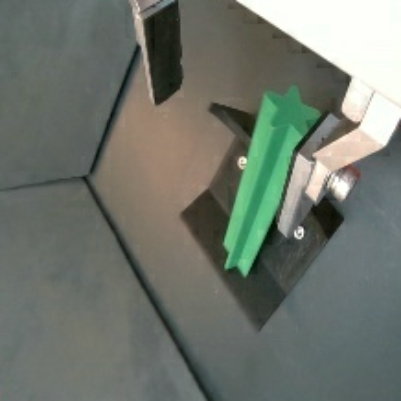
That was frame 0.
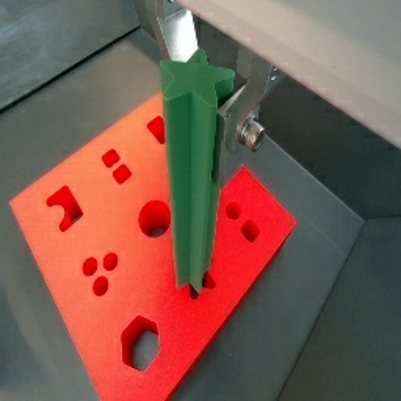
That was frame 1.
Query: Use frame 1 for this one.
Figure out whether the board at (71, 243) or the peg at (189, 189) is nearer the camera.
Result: The peg
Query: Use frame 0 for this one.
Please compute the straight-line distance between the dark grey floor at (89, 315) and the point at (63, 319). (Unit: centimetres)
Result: 3 centimeters
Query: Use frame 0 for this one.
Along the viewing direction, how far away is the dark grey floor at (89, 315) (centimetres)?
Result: 38 centimeters
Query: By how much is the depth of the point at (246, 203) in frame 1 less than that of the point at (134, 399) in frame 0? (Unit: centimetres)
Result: 6 centimeters
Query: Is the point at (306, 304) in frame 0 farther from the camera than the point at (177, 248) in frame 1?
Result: Yes
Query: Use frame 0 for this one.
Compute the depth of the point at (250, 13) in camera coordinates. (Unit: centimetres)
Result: 29 centimeters
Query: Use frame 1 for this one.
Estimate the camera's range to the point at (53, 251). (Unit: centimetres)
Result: 25 centimeters
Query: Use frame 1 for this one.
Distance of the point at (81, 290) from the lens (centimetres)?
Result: 23 centimeters
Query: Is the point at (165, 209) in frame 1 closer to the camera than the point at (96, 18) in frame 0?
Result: Yes
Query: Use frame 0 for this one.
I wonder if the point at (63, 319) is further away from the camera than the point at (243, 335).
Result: Yes
